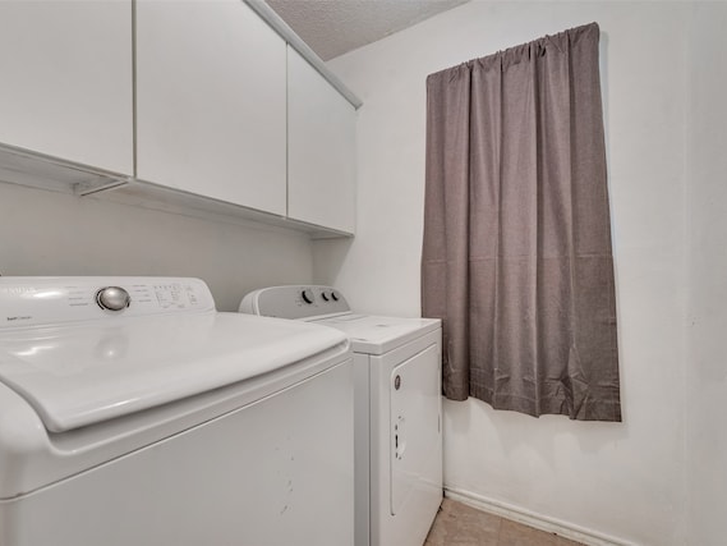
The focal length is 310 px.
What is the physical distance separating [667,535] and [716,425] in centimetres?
66

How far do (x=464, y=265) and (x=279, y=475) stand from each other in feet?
4.27

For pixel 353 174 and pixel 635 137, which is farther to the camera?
pixel 353 174

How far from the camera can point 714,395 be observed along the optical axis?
104 cm

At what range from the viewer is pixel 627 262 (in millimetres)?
1382

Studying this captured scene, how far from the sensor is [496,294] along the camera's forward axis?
1.52m

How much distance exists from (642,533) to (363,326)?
1408 mm

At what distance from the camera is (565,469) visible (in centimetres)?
147

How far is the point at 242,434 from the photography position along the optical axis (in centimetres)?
48

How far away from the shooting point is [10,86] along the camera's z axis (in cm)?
62

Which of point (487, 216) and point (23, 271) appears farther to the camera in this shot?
point (487, 216)

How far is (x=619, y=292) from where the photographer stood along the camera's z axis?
139 cm

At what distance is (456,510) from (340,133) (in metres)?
2.09

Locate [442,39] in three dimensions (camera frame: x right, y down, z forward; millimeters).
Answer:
(425, -1276, 1731)

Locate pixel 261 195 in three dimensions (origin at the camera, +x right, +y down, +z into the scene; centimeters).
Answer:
(-42, -32, 124)

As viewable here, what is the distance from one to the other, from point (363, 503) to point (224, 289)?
1043mm

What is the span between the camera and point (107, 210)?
1051mm

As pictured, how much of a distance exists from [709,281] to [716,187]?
12.0 inches

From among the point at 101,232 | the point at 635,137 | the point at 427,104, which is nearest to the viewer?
the point at 101,232

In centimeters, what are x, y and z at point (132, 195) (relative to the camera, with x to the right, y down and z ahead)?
(-83, -28, 107)

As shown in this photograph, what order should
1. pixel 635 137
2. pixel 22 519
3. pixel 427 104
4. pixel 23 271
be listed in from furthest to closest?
pixel 427 104 > pixel 635 137 > pixel 23 271 > pixel 22 519

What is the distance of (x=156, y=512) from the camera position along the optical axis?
1.22ft

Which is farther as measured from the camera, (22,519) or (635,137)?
(635,137)
